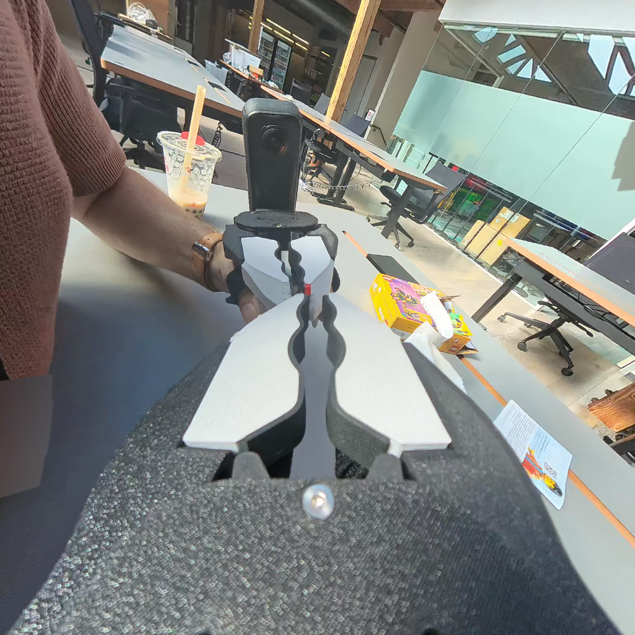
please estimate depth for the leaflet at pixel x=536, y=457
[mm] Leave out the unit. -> 373
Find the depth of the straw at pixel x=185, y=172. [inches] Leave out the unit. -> 17.5
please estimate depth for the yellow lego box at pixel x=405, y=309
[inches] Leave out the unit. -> 18.2
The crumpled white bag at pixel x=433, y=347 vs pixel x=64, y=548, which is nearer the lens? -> pixel x=64, y=548
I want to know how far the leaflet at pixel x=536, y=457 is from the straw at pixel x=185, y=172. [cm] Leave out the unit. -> 68.8
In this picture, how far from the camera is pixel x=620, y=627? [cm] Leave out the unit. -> 25.3
